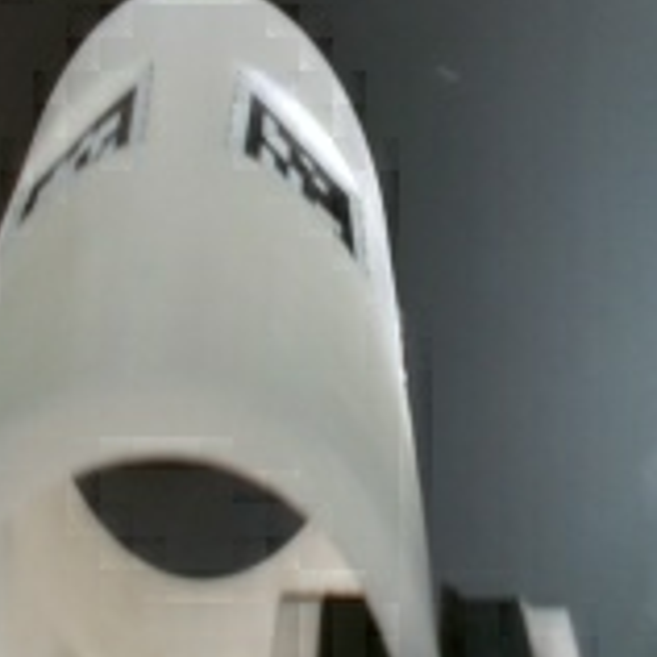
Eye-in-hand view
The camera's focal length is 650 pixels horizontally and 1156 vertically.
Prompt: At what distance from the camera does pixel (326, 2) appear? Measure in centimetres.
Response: Pixel (326, 2) sits about 18 cm away.

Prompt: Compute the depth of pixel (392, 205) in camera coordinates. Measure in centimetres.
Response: The depth is 19 cm.

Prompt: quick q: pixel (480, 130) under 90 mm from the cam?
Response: no

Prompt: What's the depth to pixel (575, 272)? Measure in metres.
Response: Maybe 0.20 m.

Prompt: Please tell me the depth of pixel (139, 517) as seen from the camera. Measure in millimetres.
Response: Pixel (139, 517) sits about 207 mm away.

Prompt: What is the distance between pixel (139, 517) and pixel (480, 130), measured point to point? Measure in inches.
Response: I get 5 in.

